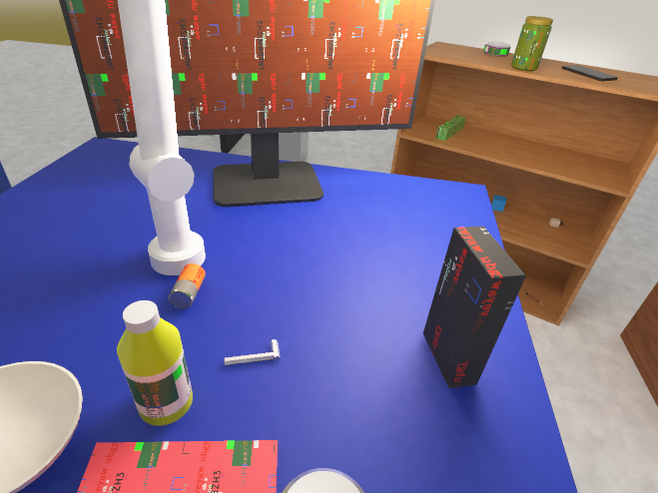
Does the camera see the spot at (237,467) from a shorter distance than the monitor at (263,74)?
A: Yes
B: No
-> A
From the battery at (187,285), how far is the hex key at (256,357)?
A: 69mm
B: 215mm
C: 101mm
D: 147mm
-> D
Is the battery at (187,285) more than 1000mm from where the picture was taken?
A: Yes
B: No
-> B
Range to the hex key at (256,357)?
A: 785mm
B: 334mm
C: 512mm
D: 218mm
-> C
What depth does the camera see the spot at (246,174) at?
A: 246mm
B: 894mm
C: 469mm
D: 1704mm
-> B
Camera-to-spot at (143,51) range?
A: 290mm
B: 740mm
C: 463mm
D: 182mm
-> C
